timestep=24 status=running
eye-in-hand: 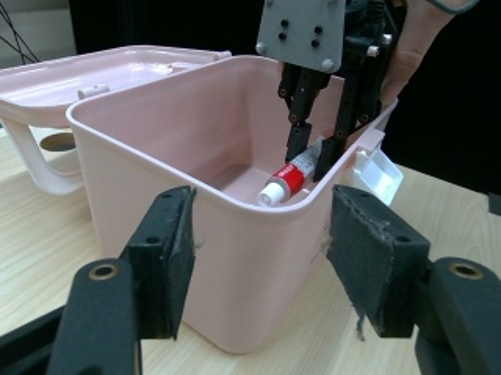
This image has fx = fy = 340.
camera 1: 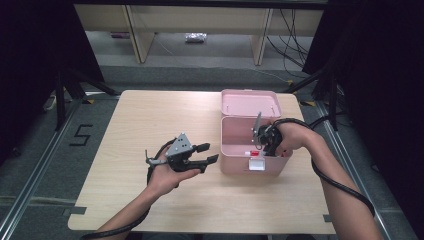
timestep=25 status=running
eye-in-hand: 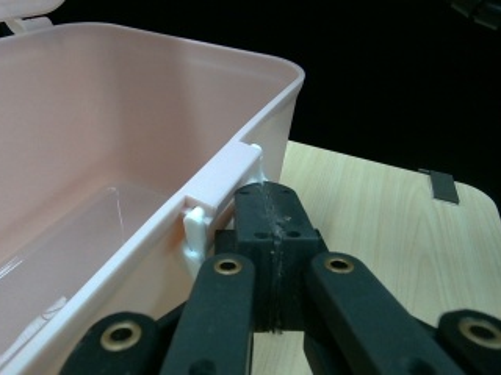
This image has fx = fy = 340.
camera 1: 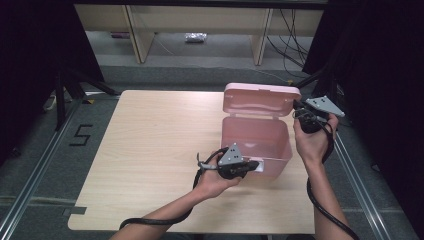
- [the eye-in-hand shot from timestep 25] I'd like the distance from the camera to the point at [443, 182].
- 13.3 in
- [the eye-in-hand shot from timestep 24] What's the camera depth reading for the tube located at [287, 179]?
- 9.9 in
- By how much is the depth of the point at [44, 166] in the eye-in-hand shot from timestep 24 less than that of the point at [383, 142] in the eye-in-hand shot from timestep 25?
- 22.5 in
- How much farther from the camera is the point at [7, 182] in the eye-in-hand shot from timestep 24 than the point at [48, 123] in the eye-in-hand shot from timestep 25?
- 4.2 in
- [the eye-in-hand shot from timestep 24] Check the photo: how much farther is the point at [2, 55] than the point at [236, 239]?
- 44.7 in
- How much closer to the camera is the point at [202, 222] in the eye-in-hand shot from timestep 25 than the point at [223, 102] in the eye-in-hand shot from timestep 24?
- 10.2 in
